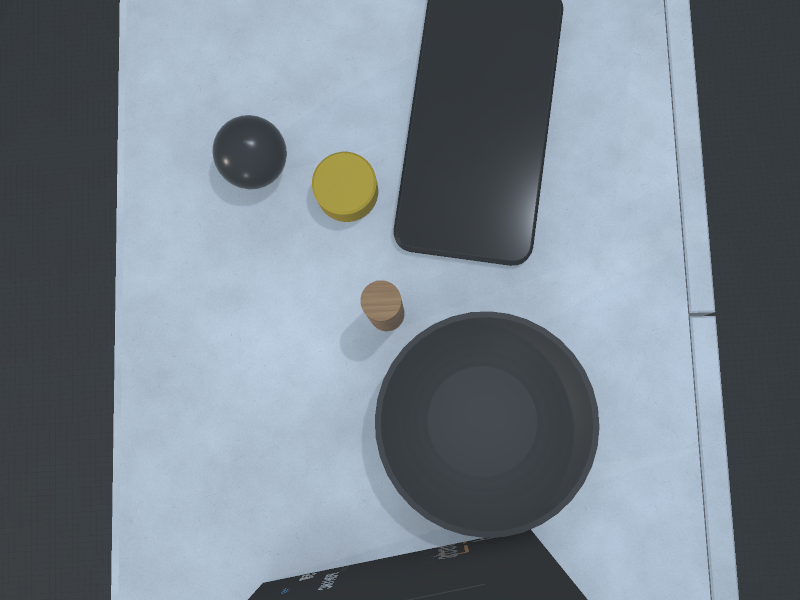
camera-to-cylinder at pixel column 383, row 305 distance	381mm.
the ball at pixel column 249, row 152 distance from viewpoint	412mm.
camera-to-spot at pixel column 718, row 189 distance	1750mm.
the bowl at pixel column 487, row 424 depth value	425mm.
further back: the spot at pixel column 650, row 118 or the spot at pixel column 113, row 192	The spot at pixel column 113, row 192.
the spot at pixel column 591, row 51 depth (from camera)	453mm.
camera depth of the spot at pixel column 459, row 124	442mm.
